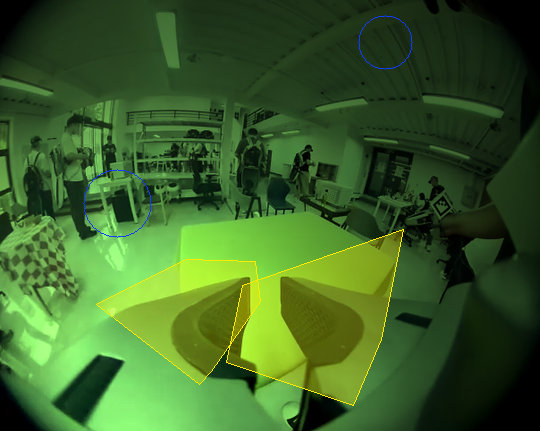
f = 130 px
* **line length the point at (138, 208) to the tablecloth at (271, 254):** 336 cm
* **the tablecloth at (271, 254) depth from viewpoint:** 54 cm
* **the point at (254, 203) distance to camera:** 196 cm
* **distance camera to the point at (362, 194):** 669 cm
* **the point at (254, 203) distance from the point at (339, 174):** 462 cm
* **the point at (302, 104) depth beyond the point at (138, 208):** 135 cm
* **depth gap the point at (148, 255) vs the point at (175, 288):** 29 cm
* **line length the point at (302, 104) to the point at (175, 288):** 543 cm
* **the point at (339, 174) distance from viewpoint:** 509 cm
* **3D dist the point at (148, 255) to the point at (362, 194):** 868 cm
